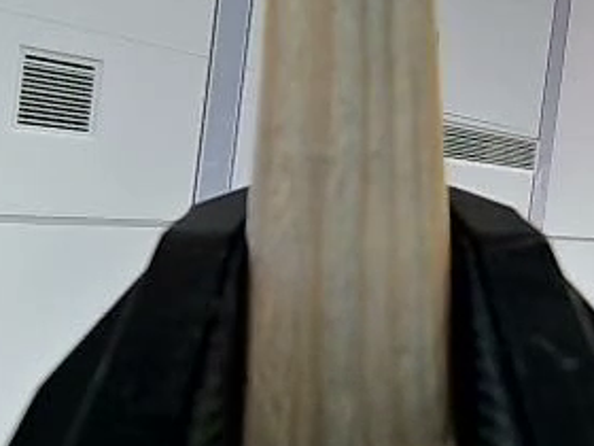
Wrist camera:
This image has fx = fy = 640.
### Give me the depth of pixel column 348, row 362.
6.8 cm

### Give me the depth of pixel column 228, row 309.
6.7 cm

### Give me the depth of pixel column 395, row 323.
6.9 cm

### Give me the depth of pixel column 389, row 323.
6.9 cm

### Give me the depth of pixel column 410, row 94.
7.5 cm

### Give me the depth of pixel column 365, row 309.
6.9 cm

